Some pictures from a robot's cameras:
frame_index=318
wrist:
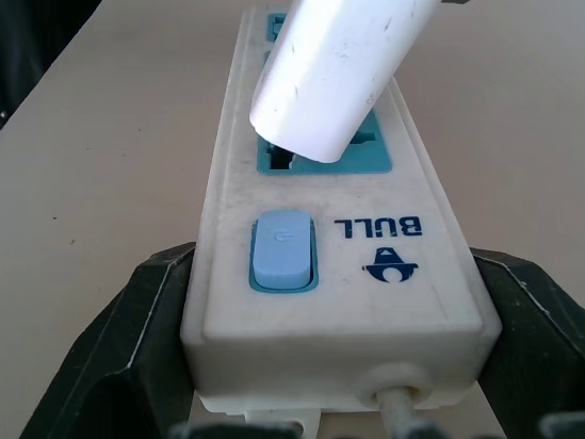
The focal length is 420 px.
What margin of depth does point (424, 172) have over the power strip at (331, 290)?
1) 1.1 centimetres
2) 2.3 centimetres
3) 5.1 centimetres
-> 2
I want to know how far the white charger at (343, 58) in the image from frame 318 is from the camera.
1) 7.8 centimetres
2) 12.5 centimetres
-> 1
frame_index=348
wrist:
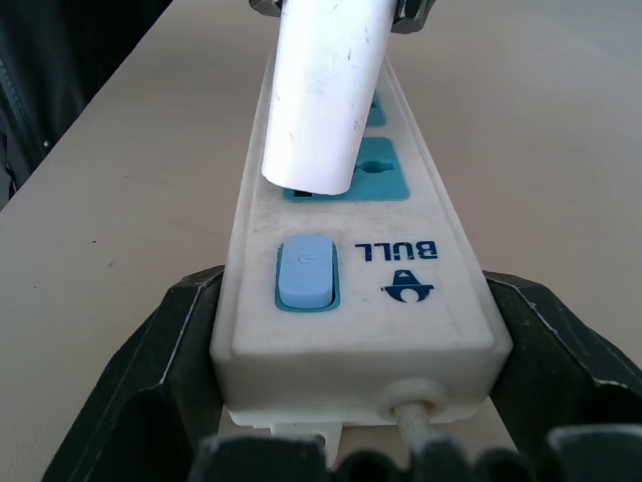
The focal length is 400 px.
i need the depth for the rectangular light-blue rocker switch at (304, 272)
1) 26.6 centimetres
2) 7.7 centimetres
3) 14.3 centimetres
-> 2
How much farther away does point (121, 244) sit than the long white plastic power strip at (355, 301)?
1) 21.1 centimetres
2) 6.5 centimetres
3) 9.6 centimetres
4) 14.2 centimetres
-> 2
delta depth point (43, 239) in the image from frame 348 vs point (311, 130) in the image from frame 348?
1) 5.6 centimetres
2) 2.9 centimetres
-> 1
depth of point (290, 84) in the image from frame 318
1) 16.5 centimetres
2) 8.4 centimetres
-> 2
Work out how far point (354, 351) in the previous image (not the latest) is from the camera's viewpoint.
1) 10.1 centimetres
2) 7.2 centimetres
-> 2
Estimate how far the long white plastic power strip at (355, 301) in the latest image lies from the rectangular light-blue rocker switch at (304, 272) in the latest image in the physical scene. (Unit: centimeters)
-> 1.1 centimetres
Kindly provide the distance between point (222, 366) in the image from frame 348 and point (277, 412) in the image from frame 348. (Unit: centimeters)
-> 1.7 centimetres
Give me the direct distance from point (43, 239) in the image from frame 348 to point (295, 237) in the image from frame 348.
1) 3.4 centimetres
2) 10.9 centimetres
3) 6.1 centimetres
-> 2
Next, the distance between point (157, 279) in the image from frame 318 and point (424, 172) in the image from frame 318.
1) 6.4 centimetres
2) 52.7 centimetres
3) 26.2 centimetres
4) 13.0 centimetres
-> 1
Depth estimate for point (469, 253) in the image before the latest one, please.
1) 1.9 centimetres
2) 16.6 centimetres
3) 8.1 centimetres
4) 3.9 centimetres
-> 3
